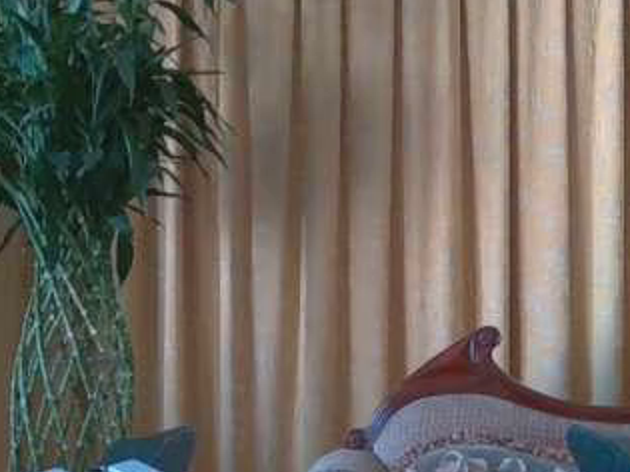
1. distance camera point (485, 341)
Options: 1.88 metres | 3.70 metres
1.88 metres
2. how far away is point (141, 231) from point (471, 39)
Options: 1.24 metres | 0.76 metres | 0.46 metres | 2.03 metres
1.24 metres
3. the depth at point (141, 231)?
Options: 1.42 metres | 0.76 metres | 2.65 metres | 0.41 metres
2.65 metres
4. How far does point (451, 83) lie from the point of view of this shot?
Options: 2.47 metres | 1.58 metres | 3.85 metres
2.47 metres
